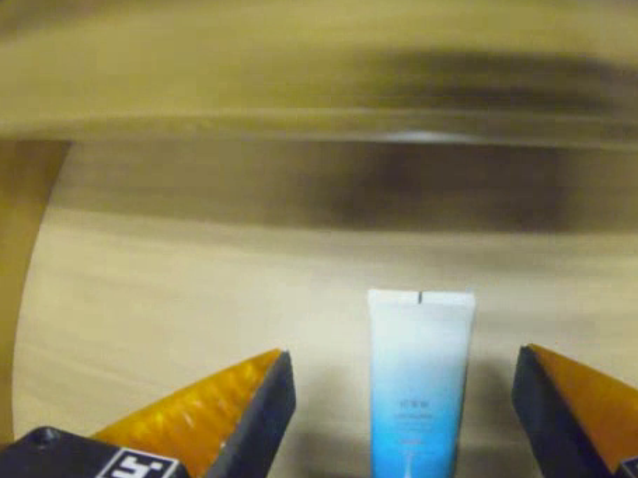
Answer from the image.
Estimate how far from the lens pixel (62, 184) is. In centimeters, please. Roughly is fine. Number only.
26
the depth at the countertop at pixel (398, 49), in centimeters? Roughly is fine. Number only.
11
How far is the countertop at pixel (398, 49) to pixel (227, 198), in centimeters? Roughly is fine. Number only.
15
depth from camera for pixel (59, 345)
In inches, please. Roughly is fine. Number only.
9
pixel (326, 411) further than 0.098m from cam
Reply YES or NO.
YES
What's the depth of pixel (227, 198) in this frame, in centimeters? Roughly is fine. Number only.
24
